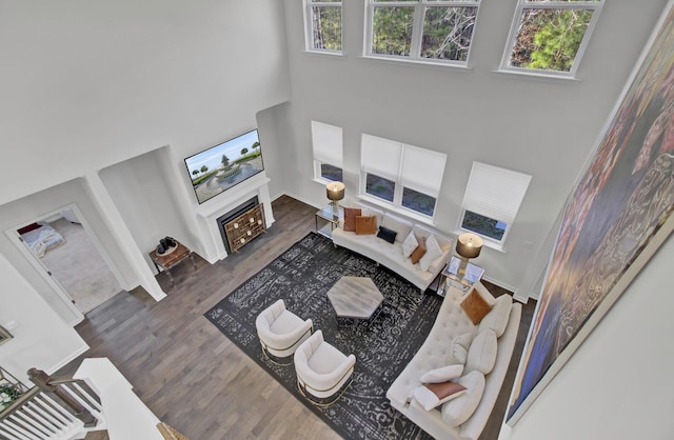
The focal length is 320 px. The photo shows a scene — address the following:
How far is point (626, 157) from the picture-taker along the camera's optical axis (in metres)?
1.76

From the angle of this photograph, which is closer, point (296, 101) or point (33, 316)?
point (33, 316)

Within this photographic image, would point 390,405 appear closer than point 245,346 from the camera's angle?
Yes

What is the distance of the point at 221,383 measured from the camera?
16.1ft

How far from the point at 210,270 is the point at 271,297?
1.64m

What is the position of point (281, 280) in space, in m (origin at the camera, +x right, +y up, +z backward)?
(-1.12, -1.22, -6.48)

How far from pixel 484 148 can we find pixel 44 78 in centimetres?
604

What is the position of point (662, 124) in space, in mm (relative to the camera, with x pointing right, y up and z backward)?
(1243, 364, -1224)

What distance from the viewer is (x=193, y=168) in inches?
230

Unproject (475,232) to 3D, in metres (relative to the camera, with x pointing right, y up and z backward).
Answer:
(2.63, -0.23, -6.10)

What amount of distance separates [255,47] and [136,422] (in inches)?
249

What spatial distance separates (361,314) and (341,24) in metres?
5.09

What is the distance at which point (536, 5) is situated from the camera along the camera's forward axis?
408 cm

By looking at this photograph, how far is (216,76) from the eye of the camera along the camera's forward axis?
5.65 m

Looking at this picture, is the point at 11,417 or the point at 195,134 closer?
the point at 11,417

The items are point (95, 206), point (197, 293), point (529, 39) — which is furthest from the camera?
point (197, 293)

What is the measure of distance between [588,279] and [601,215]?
568 mm

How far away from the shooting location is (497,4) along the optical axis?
420 cm

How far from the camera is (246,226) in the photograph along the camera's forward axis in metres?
7.26

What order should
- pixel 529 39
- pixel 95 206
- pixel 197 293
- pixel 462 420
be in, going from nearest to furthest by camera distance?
pixel 462 420
pixel 529 39
pixel 95 206
pixel 197 293

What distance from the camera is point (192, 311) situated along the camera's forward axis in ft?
19.7

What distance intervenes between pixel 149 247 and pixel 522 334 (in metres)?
7.21

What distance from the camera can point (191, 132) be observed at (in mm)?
5648
